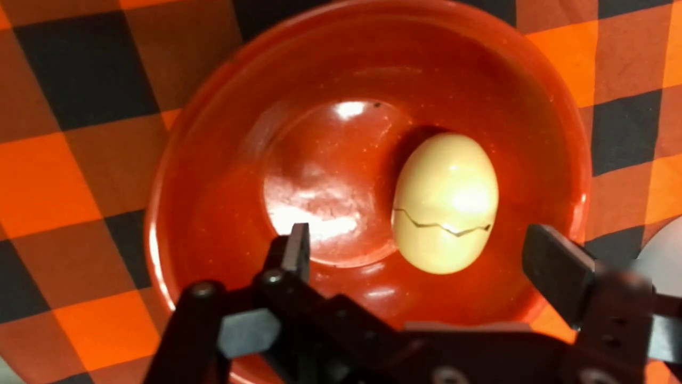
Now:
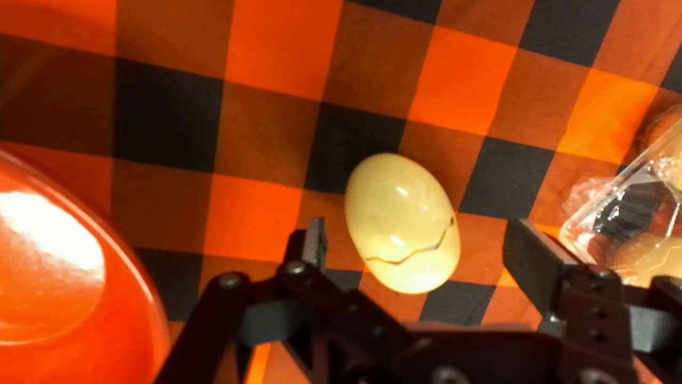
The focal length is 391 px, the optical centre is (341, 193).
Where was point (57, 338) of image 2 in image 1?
hidden
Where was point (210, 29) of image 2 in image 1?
out of view
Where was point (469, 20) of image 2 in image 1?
out of view
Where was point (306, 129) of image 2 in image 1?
out of view
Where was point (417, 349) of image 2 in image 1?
on the gripper
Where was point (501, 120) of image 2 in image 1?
out of view
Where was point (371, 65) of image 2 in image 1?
out of view
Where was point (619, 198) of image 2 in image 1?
out of view
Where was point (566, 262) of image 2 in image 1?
on the gripper
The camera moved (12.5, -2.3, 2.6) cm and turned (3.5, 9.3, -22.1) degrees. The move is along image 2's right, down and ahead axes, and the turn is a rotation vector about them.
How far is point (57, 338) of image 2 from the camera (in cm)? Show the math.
Match in image 1: hidden, so can't triangulate
Depth: about 18.4 cm
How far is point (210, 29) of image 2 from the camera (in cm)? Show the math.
Match in image 1: out of view, so can't triangulate
Depth: about 14.8 cm
